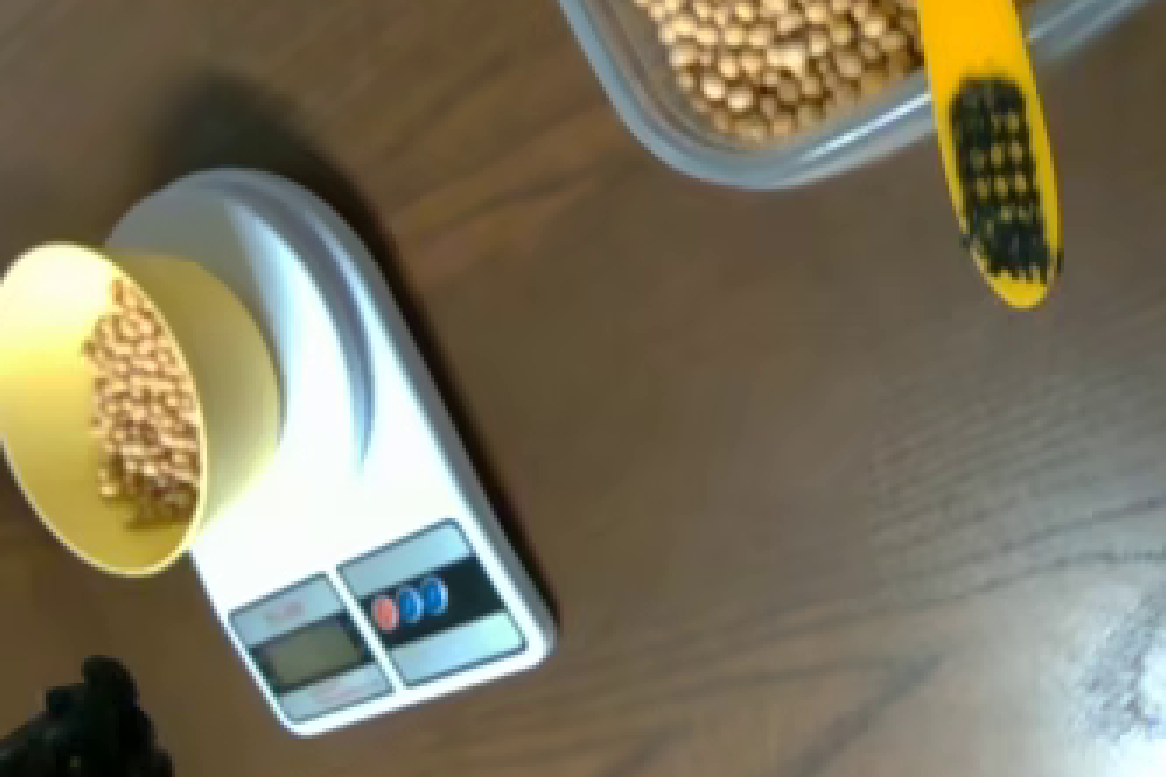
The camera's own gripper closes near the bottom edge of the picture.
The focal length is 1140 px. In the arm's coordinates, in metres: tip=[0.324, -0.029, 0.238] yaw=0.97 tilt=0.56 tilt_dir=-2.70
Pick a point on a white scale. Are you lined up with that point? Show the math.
White scale: at (376, 600)
Spot straight below the gripper: (1076, 332)
Offset right in the image ≈ -0.242 m
Offset up in the image ≈ -0.121 m
Image right, in the arm's axes = (cos(yaw), sin(yaw)) = (cos(0.97), sin(0.97)) = (0.565, 0.825)
Image up, in the arm's axes = (-sin(yaw), cos(yaw)) = (-0.825, 0.565)
Move = offset right × image right + offset up × image up = -0.242 × (0.565, 0.825) + (-0.121) × (-0.825, 0.565) = (-0.037, -0.268) m
Goal = tip + move = (0.324, -0.029) + (-0.037, -0.268) = (0.287, -0.297) m
Length of the move = √((-0.037)² + (-0.268)²) = 0.271 m
Lined up (within 0.02 m)? 0.271 ≥ 0.02, so no
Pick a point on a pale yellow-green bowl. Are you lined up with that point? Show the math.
Pale yellow-green bowl: at (57, 292)
Spot straight below the gripper: (1076, 332)
Offset right in the image ≈ -0.341 m
Offset up in the image ≈ -0.003 m
Image right, in the arm's axes = (cos(yaw), sin(yaw)) = (cos(0.97), sin(0.97)) = (0.565, 0.825)
Image up, in the arm's axes = (-sin(yaw), cos(yaw)) = (-0.825, 0.565)
Move = offset right × image right + offset up × image up = -0.341 × (0.565, 0.825) + (-0.003) × (-0.825, 0.565) = (-0.190, -0.283) m
Goal = tip + move = (0.324, -0.029) + (-0.190, -0.283) = (0.134, -0.312) m
Length of the move = √((-0.190)² + (-0.283)²) = 0.341 m
Lined up (within 0.02 m)? 0.341 ≥ 0.02, so no
